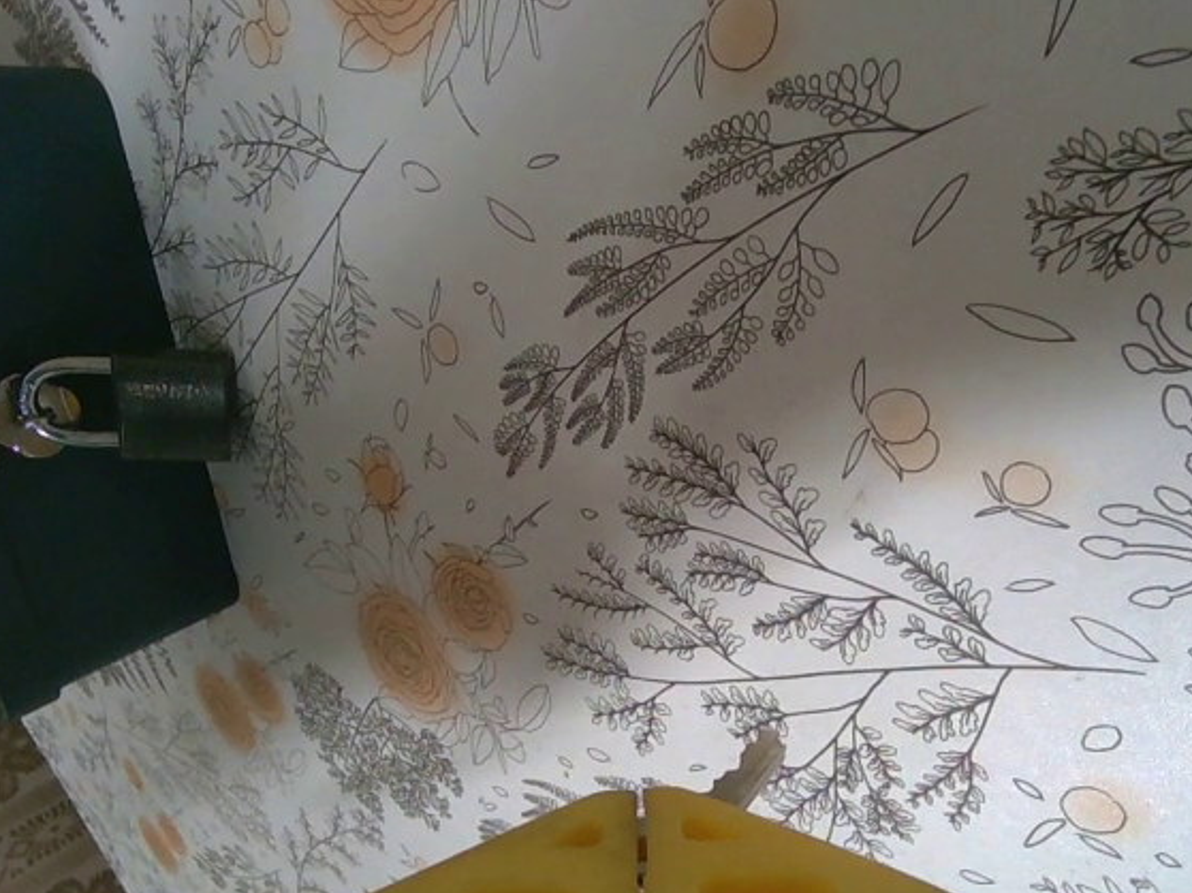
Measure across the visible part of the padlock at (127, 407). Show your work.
Real span ≈ 2.8 cm
Endpoints: (127, 355), (127, 458)
Apparent span = 458 - 355 = 103 px
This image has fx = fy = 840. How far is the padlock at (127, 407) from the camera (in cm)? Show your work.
Distance = focal length · real span / apparent span = 840 · 2.8 / 103 = 22.8 cm
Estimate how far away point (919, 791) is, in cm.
14.9
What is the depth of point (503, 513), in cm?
18.8
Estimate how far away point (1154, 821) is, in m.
0.125
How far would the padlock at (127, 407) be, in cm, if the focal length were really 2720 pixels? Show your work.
Distance = focal length · real span / apparent span = 2720 · 2.8 / 103 = 73.9 cm
